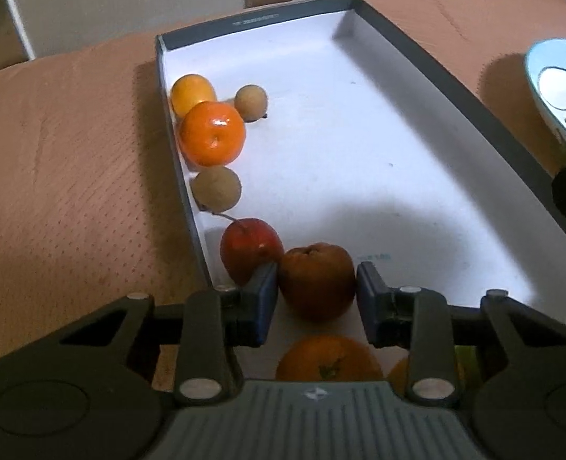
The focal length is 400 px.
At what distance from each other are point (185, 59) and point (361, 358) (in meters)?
0.256

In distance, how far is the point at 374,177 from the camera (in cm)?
22.6

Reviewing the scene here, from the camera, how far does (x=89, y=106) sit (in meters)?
0.287

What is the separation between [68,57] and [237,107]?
0.783 ft

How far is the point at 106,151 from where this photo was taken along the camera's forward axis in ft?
0.836

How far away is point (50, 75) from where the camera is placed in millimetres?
325

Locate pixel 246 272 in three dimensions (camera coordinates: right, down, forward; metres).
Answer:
(-0.016, 0.019, 0.174)

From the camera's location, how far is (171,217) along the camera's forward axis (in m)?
0.220

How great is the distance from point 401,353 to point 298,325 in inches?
1.92

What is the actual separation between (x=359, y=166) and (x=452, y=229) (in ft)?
0.221

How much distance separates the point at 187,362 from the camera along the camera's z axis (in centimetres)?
7.5

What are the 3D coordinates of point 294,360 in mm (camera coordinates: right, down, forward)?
(4, 48, 140)

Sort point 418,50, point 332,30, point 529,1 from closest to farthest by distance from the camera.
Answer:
point 418,50 → point 332,30 → point 529,1

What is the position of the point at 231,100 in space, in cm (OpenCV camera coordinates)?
(-3.8, -9.2, 27.3)

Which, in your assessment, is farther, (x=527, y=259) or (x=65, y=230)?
(x=65, y=230)

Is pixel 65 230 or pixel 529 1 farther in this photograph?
pixel 529 1

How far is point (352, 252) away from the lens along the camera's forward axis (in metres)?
0.199

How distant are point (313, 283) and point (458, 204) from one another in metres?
0.114

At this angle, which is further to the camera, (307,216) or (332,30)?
(332,30)

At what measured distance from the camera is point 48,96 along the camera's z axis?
305 mm

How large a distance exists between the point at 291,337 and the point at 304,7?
257 millimetres

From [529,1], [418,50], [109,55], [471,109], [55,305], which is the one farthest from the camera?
[529,1]

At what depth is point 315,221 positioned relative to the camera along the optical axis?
8.34 inches
